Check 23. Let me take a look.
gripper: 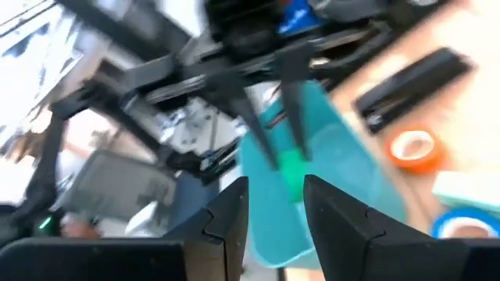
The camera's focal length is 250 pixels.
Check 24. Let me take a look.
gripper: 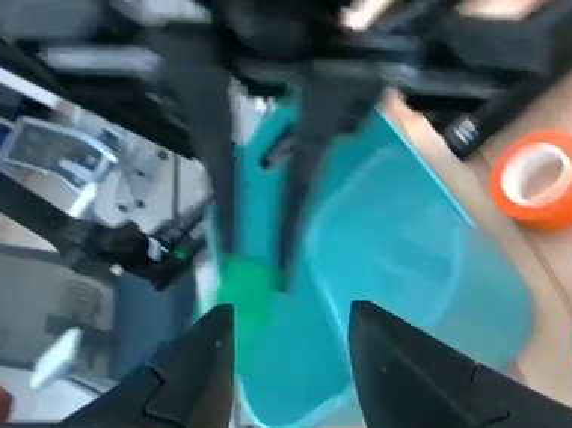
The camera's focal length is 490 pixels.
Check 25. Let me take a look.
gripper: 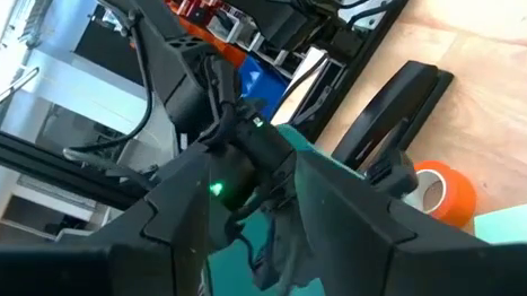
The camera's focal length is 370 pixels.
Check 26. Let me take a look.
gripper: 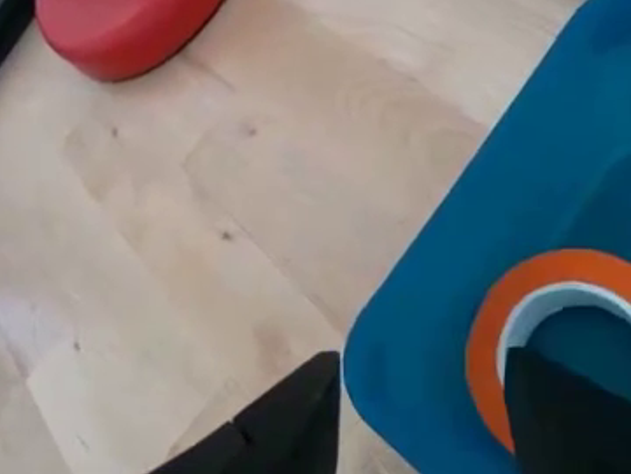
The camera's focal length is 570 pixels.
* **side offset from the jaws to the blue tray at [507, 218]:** 31 millimetres to the right
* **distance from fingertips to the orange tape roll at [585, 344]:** 89 millimetres
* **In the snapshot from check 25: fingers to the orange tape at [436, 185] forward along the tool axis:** 196 millimetres
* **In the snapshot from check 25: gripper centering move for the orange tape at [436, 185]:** 193 millimetres to the right, 135 millimetres down
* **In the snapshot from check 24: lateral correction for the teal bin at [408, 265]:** right
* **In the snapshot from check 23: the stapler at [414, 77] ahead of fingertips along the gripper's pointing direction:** 257 millimetres
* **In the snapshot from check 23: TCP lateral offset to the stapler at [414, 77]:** 211 millimetres to the right
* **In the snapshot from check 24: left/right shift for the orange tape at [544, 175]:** 197 millimetres to the right
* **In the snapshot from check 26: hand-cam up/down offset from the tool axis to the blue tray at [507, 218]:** 11 millimetres up
